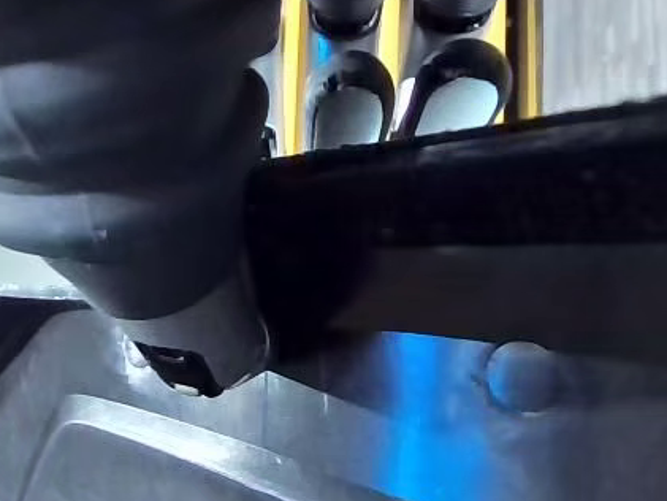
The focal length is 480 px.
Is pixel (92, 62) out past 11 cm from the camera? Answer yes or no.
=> No
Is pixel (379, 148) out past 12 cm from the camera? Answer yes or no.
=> No
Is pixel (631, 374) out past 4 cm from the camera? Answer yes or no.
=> Yes
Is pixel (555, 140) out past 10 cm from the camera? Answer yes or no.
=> No
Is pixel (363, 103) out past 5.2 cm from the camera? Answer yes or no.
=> Yes
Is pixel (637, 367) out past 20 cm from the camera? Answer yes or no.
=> No
